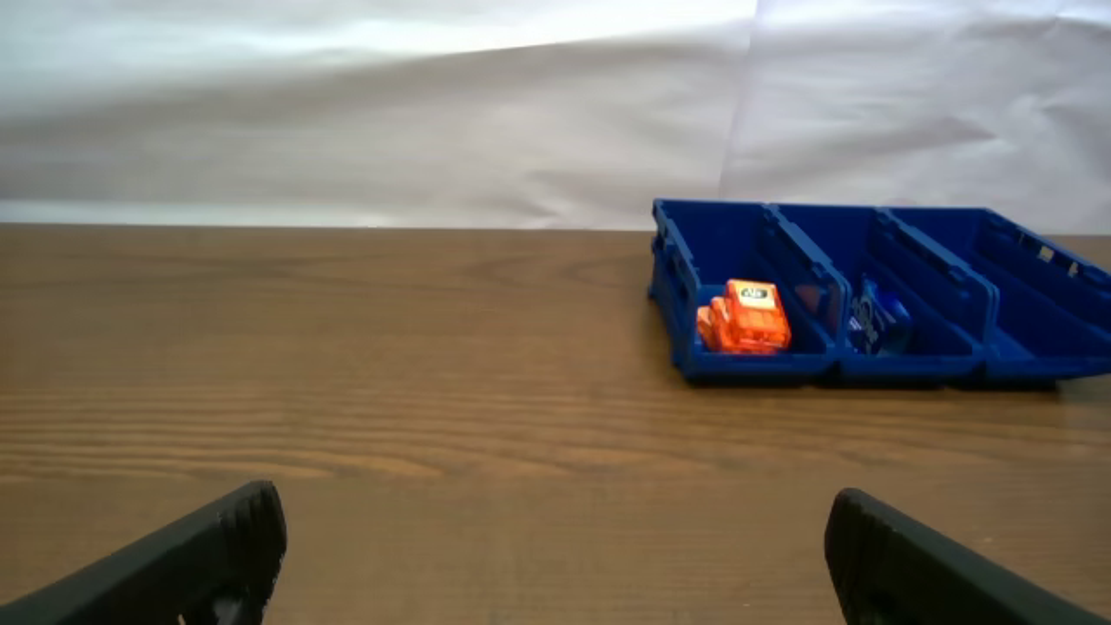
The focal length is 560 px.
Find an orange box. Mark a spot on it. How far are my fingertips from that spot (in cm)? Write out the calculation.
Where the fingertips would meet: pixel (544, 522), depth ≈ 9.6 cm
Orange box: pixel (761, 328), depth ≈ 38.5 cm
Ahead = object depth − fingertip depth = 38.5 − 9.6 = 28.9 cm
Right of the fingertips ≈ 14.9 cm
Down from the fingertips ≈ -2.5 cm
Total distance = √(ahead² + right² + down²) = √(28.9² + 14.9² + (-2.5)²) = 32.6 cm
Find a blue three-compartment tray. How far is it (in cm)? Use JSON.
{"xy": [1047, 304], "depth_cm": 41.6}
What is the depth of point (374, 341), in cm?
43.2
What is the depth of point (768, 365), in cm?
37.3
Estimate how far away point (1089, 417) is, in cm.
38.0
